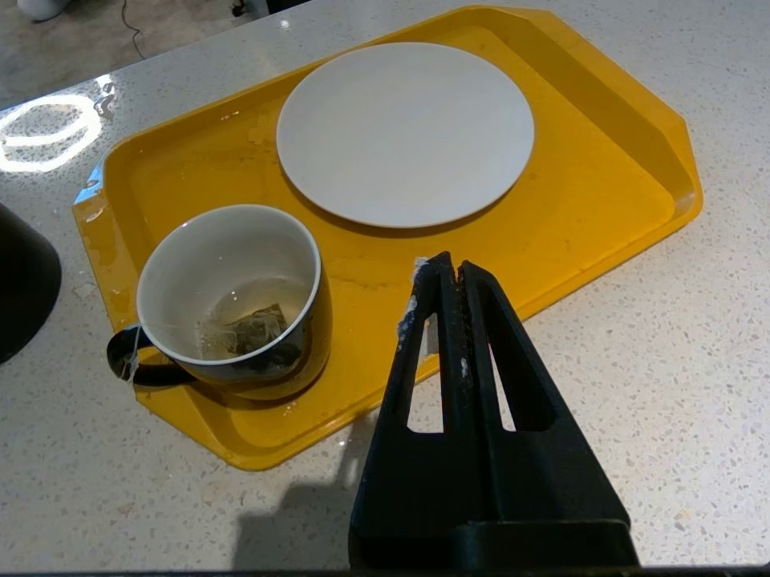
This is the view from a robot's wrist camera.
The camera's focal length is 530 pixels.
For the white plate at pixel (404, 139) versus the mug in the camera frame, the vertical direction is up.
The white plate at pixel (404, 139) sits, compared with the mug, to the right in the photo.
Carrying the white plate at pixel (404, 139) to the yellow tray at pixel (604, 195) means a horizontal move to the right in the frame.
